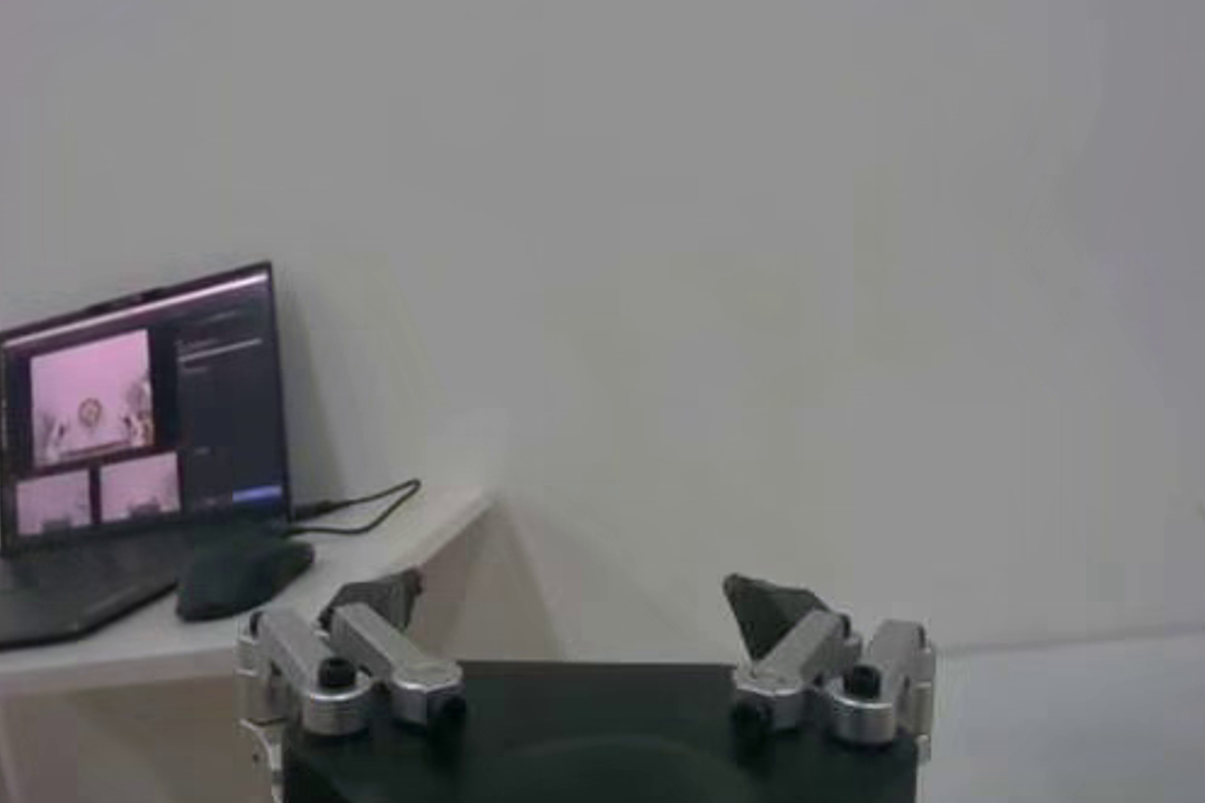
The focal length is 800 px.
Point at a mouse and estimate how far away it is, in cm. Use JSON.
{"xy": [238, 573], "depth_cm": 49.0}
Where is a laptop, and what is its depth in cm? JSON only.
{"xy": [136, 384], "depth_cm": 78.5}
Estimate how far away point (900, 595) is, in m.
0.676
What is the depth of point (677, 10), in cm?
66.8
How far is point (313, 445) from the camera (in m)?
0.790
